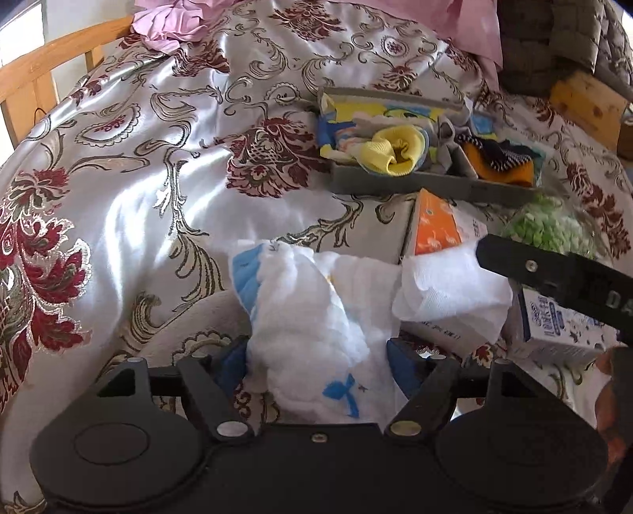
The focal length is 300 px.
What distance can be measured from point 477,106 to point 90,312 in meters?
0.722

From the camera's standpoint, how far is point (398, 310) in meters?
0.163

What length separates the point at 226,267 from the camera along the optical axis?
205mm

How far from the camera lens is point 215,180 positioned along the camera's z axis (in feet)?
0.812

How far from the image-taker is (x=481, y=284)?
6.65 inches

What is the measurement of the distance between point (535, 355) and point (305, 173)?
288mm

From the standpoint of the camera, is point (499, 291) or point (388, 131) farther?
point (388, 131)

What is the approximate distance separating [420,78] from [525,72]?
1.267 feet

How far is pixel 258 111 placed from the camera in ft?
1.216

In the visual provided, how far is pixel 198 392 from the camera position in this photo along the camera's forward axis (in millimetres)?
74

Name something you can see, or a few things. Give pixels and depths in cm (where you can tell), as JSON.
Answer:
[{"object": "silver bedspread", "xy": [130, 198], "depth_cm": 16.4}, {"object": "orange box", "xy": [435, 229], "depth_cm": 21.8}, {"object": "white cloth", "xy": [313, 316]}]

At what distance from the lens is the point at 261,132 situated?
1.004 feet

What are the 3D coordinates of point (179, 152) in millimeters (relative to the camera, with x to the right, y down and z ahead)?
(-115, -98, 206)

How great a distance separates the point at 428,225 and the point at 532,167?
0.204 meters

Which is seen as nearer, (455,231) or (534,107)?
(455,231)

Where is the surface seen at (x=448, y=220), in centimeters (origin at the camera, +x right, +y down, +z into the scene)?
(10.9, -4.5, 23.3)

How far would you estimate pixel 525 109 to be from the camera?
0.504 m

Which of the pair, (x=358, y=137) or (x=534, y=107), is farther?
(x=534, y=107)
